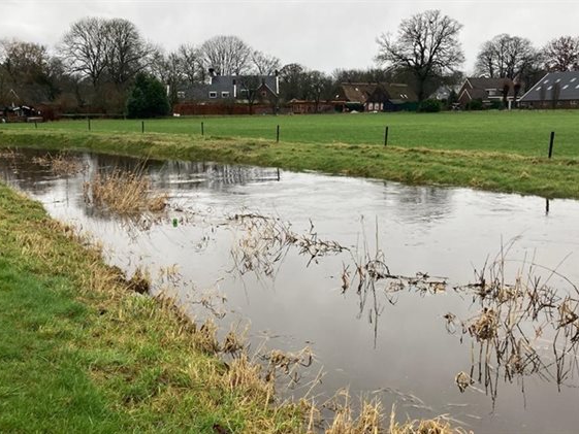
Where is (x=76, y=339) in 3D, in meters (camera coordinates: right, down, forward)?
(-2.22, 1.28, 5.95)

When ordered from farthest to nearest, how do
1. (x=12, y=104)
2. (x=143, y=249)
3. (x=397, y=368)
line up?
(x=12, y=104) > (x=143, y=249) > (x=397, y=368)

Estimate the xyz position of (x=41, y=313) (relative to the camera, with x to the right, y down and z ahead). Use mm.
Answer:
(-2805, 1099, 6456)

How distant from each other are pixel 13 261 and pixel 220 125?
46.0 metres

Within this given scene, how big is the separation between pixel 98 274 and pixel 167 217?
20.2 feet

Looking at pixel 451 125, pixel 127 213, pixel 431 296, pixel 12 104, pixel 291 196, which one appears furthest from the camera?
pixel 12 104

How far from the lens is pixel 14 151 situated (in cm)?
3505

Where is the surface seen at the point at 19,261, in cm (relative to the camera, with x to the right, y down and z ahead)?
(-407, 67, 858)

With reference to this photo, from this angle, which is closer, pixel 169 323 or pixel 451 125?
pixel 169 323

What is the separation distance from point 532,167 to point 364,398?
53.3 feet

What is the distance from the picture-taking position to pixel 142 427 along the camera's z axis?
4.46 metres

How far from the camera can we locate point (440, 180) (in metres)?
19.2

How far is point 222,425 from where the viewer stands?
4.63 metres

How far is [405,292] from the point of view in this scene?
862 centimetres

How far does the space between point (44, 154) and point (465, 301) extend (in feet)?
99.8

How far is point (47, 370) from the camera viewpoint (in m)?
5.12

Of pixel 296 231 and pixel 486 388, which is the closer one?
pixel 486 388

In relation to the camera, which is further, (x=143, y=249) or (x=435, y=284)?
(x=143, y=249)

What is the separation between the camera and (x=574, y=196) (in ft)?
53.4

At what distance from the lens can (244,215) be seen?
14165mm

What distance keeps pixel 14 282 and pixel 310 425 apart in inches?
184

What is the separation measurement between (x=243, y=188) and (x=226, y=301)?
37.0 ft

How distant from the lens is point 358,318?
7675 mm
